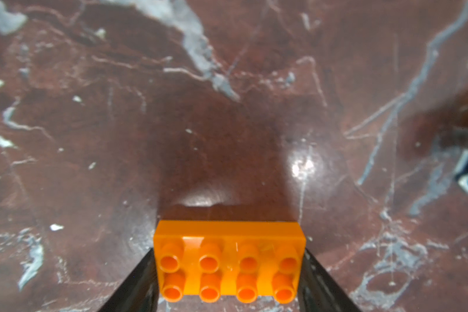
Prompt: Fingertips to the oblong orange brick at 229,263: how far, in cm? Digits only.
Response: 0.9

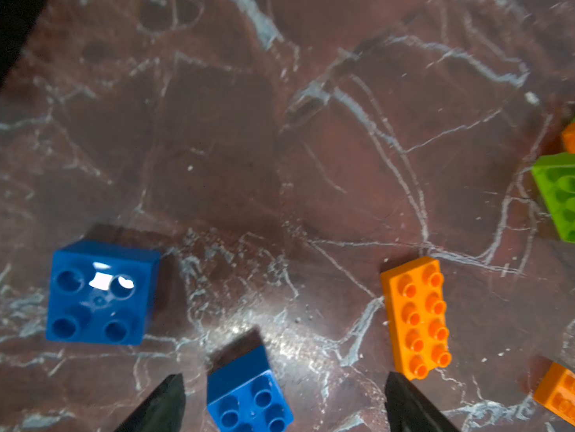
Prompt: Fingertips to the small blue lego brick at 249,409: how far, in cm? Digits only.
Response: 3.9

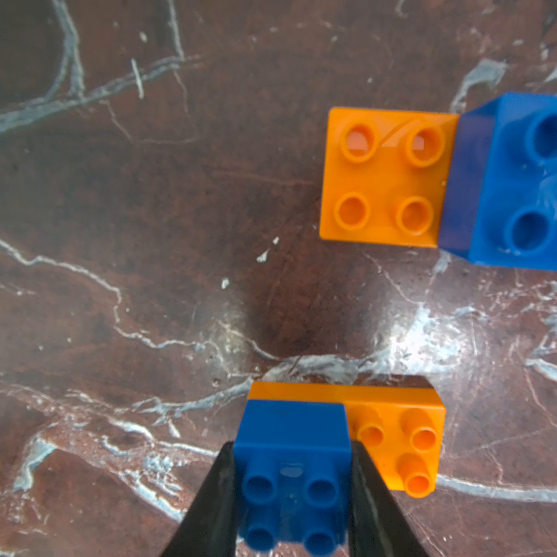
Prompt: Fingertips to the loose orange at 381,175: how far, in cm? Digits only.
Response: 8.0

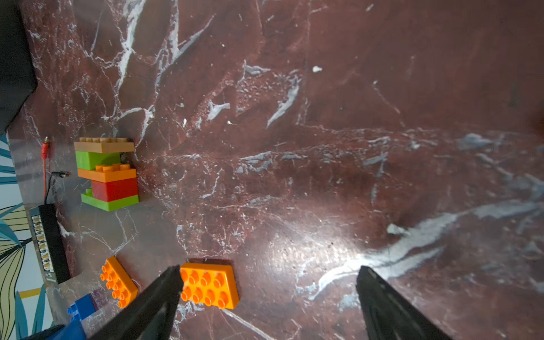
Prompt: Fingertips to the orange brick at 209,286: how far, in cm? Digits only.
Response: 10.9

